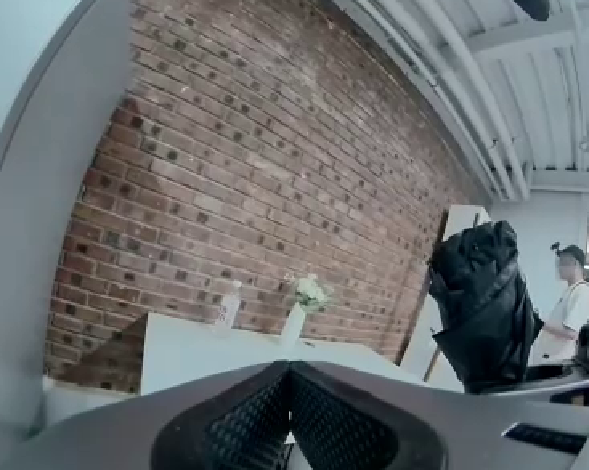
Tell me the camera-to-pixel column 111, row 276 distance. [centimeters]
70.3
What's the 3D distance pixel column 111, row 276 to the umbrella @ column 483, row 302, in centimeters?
95.2
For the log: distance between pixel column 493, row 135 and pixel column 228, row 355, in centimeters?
241.7
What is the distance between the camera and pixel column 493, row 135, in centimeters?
163.4
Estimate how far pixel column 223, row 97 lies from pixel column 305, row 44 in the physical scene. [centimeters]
53.6
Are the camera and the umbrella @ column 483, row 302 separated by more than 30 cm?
nope
